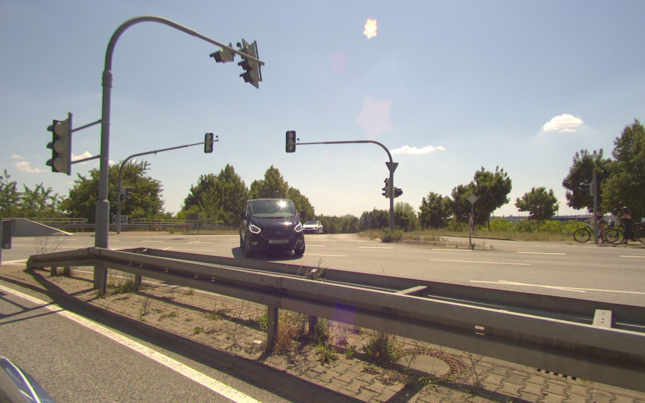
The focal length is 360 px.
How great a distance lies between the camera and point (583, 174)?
34383mm

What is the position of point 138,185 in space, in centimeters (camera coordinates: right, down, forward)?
(-1706, -139, 3330)

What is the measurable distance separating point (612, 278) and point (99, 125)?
10911 mm

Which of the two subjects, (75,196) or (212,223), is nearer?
(75,196)

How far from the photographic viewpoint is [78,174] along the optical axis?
106ft

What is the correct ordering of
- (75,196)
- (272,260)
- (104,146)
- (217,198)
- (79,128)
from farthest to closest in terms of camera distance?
(217,198), (75,196), (272,260), (79,128), (104,146)

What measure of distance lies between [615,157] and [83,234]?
129ft

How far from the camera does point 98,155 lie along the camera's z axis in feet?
22.8

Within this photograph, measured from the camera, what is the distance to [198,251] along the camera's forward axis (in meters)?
14.1

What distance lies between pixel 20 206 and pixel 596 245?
40120 millimetres

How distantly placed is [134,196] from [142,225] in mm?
2898

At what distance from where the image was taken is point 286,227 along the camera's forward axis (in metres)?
12.2

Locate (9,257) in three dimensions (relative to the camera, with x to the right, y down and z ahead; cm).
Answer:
(-1089, 189, 1238)

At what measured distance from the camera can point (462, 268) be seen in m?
9.52

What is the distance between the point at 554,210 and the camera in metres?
48.0

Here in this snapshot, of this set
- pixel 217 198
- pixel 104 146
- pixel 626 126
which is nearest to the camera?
pixel 104 146

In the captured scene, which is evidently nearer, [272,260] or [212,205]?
[272,260]

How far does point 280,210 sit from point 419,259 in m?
5.66

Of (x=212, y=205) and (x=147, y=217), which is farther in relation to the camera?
(x=212, y=205)

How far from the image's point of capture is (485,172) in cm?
4587

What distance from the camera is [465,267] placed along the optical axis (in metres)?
9.46

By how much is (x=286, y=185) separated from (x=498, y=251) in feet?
113

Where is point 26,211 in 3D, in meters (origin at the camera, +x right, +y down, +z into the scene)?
(-25.64, 0.85, 30.92)
